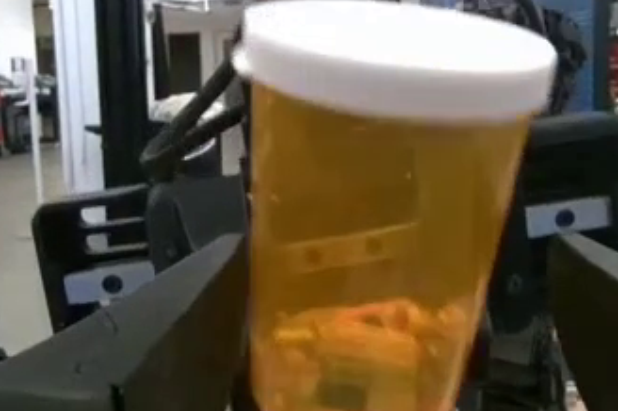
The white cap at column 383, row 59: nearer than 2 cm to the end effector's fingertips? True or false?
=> false
